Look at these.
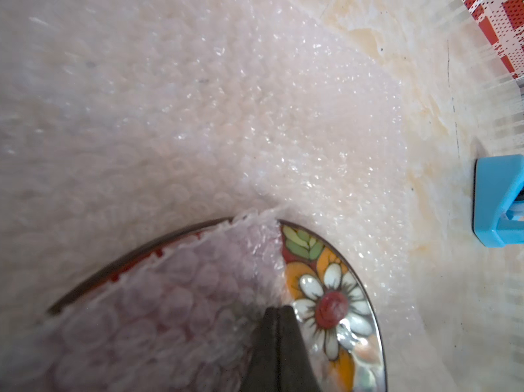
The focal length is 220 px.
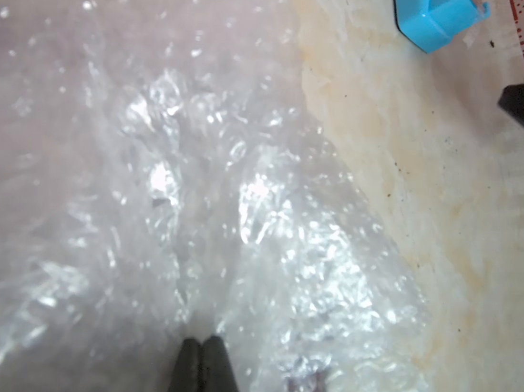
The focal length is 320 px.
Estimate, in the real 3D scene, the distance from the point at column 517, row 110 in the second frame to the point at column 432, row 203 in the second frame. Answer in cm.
9.1 centimeters

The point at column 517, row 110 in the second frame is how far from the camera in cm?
27.0 centimeters

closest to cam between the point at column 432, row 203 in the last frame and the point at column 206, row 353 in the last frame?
The point at column 206, row 353 in the last frame

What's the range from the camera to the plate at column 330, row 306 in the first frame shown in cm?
10.9 centimeters

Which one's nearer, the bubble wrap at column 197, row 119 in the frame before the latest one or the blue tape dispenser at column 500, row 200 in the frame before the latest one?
The bubble wrap

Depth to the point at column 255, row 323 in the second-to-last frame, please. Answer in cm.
9.2 centimeters

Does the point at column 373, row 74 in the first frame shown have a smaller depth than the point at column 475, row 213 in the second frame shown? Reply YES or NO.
YES

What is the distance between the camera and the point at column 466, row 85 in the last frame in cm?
32.7 centimeters

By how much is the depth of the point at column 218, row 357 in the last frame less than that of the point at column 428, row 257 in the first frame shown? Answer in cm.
10.0 centimeters

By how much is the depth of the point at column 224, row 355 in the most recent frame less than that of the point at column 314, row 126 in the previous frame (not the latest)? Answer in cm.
4.5 centimeters

